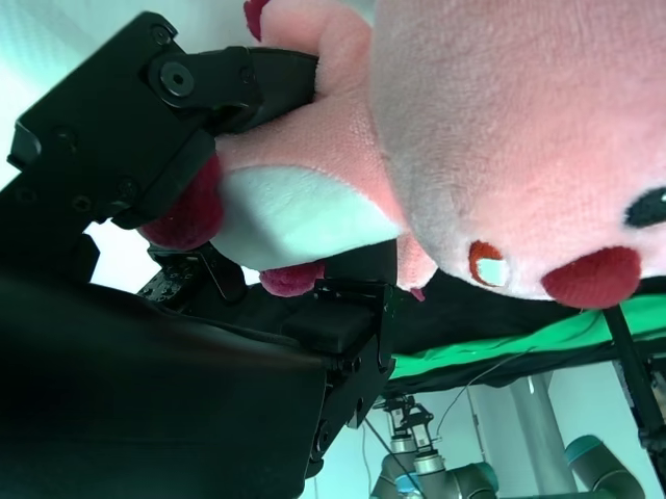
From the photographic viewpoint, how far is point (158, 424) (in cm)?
5.8

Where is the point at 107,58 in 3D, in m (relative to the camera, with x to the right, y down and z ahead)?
(-0.037, -0.031, 0.065)

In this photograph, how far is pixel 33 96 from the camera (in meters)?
0.196

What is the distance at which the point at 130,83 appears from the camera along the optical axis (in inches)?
2.62

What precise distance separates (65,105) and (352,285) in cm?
8.4

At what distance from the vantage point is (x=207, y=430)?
0.064 meters

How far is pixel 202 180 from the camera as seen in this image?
0.083 m

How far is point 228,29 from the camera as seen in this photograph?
185 mm

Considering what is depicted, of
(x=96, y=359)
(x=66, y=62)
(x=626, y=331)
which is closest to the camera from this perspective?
(x=96, y=359)

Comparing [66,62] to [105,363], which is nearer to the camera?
[105,363]

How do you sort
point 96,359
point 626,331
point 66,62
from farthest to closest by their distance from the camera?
point 626,331 → point 66,62 → point 96,359

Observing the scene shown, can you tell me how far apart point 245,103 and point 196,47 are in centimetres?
13.9

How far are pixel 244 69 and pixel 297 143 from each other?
0.056 feet

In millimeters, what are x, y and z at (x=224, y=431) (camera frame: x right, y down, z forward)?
(-18, 29, 66)

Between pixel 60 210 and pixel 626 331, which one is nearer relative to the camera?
pixel 60 210

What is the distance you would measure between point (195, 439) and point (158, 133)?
0.050m

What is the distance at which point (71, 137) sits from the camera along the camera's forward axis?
6.1 cm

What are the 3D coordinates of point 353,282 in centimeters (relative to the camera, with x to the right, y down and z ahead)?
(0.5, 0.9, 12.4)

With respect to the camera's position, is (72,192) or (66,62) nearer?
(72,192)

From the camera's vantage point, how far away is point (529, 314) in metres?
0.782

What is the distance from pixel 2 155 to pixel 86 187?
22.5cm

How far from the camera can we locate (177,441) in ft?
0.198
